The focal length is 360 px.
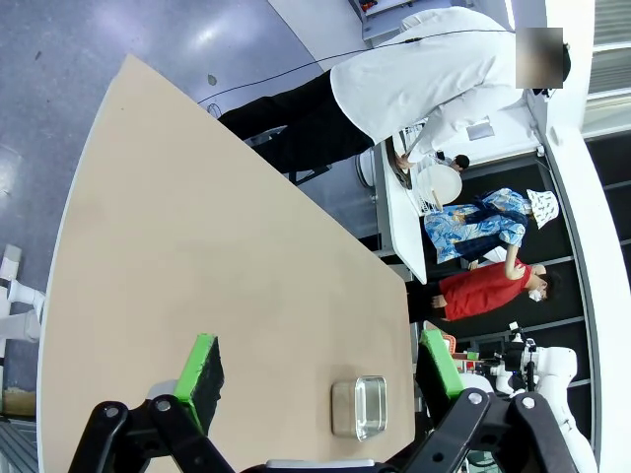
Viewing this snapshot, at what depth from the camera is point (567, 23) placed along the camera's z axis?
2230 mm

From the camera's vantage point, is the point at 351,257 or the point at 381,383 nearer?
the point at 381,383

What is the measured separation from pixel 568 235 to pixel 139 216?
193.94 inches

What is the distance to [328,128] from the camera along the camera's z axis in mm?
1165

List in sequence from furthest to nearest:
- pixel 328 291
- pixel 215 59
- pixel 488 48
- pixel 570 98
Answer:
pixel 570 98, pixel 215 59, pixel 488 48, pixel 328 291

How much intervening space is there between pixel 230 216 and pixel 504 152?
507.3 centimetres

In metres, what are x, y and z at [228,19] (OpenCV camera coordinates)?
(-0.580, -1.490, 2.026)

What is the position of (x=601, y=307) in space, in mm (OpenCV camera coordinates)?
(3325, 764, 3150)

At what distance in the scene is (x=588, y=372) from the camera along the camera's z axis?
318.7 cm

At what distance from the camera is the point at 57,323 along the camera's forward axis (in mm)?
243

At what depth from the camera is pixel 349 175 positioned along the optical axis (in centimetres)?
347.7

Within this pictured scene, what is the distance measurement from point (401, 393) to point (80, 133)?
140.1 cm

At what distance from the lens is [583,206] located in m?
3.62

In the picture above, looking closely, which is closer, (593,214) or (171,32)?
(171,32)

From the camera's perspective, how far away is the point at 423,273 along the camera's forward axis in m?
1.75

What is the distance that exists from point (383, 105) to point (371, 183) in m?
2.89

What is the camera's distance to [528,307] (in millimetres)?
3887

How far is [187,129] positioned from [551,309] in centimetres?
462.2

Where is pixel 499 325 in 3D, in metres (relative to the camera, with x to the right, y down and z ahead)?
(2.335, 1.059, 4.045)

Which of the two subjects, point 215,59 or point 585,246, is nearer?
point 215,59

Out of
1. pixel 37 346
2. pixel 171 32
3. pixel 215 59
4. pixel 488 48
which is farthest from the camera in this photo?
pixel 215 59

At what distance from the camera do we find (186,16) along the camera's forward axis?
1656mm

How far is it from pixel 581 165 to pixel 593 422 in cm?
328.7
